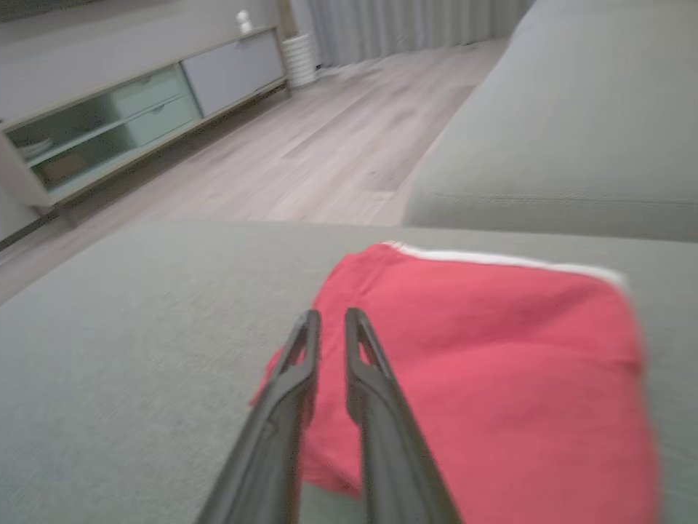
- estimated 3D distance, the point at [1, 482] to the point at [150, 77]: 2.2 m.
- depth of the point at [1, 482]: 0.2 m.
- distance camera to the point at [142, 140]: 1.9 m.
